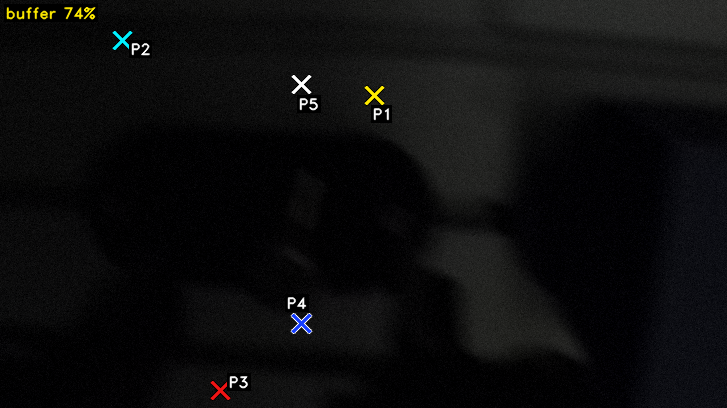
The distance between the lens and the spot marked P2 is 232 mm.
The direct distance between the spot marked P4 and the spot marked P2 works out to 102 mm.
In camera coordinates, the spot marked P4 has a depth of 246 mm.
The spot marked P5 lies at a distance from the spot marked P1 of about 21 mm.
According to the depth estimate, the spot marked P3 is 254 mm from the camera.
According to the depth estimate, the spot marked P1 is 227 mm from the camera.
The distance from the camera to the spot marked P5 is 227 mm.
